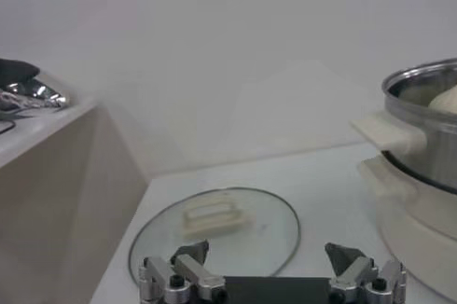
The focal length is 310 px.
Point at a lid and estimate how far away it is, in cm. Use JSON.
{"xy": [239, 217], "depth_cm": 48.8}
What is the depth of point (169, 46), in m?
0.613
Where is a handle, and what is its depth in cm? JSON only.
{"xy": [394, 136], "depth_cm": 29.3}
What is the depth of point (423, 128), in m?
0.283
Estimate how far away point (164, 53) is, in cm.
61.9
